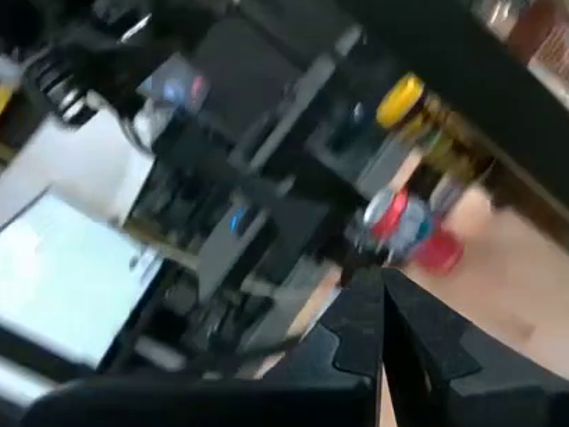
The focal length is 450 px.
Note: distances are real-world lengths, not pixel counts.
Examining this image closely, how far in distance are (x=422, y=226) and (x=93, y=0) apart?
0.400 m

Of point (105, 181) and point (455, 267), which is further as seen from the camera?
point (105, 181)

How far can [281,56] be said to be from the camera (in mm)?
1603

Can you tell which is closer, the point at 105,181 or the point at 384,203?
the point at 384,203

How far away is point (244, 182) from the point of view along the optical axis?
0.716 m

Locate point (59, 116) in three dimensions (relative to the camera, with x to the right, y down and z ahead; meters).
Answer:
(-0.171, -0.075, 0.364)

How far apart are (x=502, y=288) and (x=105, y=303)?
308.9cm

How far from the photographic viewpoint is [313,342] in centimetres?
6.7

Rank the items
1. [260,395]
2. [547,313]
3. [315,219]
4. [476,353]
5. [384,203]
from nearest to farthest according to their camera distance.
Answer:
[260,395] < [476,353] < [547,313] < [384,203] < [315,219]

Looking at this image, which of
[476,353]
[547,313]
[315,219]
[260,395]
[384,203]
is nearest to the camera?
[260,395]

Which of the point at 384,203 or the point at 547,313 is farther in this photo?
the point at 384,203

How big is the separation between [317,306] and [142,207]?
261.6 centimetres

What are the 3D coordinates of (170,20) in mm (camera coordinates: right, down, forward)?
(-99, -171, 408)

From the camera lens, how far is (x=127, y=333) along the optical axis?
314.7cm

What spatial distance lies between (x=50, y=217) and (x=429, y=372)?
3.473 meters

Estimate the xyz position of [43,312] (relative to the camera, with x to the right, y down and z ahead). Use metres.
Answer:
(-1.524, 0.630, 3.071)

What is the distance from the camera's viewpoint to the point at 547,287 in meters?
0.406

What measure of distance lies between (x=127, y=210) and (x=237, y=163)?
2771 mm

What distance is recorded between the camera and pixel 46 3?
0.403 m

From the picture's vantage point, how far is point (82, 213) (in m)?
3.213

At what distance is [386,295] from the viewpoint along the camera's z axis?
0.282ft

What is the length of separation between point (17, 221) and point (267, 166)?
2.627 m

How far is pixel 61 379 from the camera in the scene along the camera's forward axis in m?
0.682
